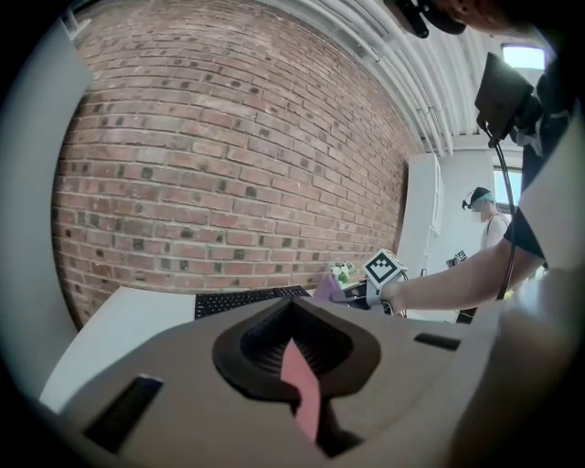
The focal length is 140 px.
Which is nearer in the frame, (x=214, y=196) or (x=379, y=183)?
(x=214, y=196)

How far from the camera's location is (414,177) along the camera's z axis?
3.262 ft

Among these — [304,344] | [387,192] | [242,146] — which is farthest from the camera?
[387,192]

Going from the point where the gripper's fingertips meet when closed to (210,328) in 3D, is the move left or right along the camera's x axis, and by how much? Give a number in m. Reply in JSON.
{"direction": "left", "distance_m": 0.050}

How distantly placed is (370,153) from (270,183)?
76.0 cm

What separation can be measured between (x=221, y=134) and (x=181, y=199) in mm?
259

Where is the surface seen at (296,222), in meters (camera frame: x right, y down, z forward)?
(0.024, -0.041, 0.597)

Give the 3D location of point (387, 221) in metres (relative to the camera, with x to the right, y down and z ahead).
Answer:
(0.809, -0.088, 1.027)

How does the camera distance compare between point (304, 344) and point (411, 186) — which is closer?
point (304, 344)

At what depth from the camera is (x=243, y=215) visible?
48.4 centimetres

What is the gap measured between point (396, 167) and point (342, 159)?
78.0cm

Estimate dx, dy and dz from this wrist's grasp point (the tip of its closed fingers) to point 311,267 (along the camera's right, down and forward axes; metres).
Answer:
(0.095, 0.127, 0.576)

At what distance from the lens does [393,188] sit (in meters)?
1.012

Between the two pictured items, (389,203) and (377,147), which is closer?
(377,147)

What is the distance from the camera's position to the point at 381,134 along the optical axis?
2.735 ft

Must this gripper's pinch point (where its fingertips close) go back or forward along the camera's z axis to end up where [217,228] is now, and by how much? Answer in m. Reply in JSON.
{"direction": "forward", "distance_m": 0.337}

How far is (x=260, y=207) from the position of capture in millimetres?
509

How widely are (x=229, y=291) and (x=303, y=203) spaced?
481mm

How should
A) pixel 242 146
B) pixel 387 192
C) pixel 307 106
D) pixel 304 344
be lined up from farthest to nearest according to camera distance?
pixel 387 192
pixel 307 106
pixel 242 146
pixel 304 344

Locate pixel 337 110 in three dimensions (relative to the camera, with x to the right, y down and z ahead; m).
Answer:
(0.260, -0.680, 0.599)

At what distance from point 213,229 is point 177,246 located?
0.137 meters

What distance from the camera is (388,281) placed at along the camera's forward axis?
0.243 meters

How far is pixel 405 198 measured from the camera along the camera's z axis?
1193 millimetres

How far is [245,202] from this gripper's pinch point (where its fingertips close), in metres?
0.437

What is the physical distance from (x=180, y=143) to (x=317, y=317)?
570 mm

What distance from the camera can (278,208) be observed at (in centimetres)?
54.5

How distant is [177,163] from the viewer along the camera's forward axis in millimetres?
343
